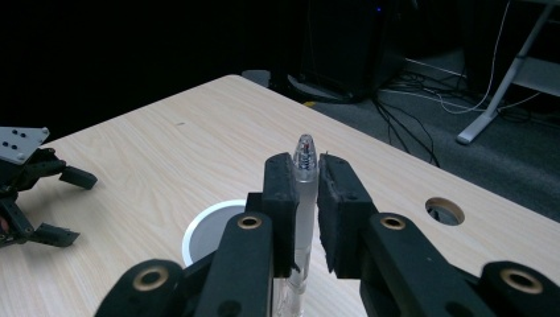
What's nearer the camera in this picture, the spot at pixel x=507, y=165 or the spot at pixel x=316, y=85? the spot at pixel x=507, y=165
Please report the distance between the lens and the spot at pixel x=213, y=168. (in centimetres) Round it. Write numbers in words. forty-five centimetres
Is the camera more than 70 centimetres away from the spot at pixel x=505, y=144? yes
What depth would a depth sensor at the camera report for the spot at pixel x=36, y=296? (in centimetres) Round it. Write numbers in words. twenty-nine centimetres
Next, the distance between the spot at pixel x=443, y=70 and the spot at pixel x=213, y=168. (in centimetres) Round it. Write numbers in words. two hundred seventeen centimetres
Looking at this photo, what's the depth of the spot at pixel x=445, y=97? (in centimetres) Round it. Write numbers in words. one hundred ninety-seven centimetres
